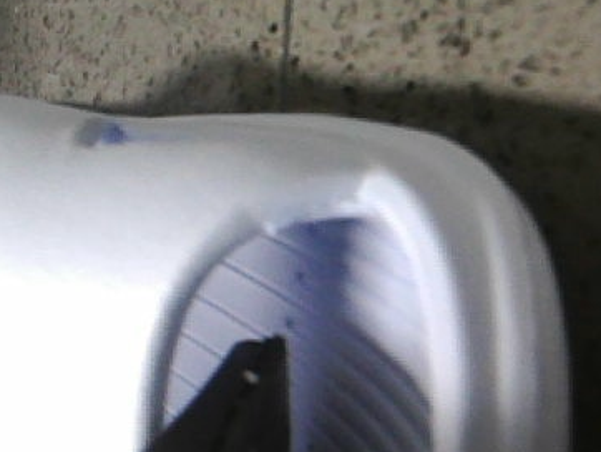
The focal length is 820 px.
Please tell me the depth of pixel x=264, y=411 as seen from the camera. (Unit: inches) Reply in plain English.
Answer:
About 4 inches.
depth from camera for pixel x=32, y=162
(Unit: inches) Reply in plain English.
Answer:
Estimated at 6 inches.
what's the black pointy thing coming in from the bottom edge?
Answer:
it looks like the tip of the gripper holding the camera.
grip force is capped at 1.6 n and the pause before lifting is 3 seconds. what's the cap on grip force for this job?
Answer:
it's capped at 1.6 n.
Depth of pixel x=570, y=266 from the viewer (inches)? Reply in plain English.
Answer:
I'd estimate 5 inches.
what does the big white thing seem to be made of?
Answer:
it looks like smooth molded plastic or rubber.
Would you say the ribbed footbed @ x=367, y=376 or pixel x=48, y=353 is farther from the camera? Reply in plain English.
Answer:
Pixel x=48, y=353 sits farther back.
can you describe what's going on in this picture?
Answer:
a shiny white object with a rounded opening fills most of the view, and there's a ridged surface inside the opening. a dark gripper tip pokes in from the bottom, and a speckled floor shows along the top.
